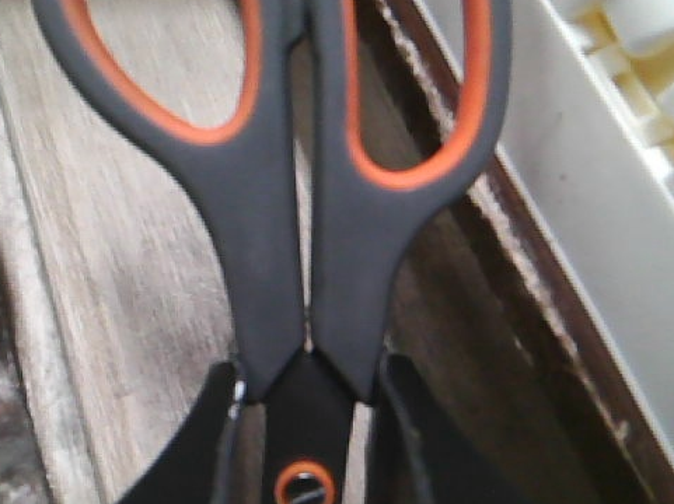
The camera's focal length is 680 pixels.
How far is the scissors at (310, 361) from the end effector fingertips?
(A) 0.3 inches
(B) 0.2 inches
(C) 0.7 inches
C
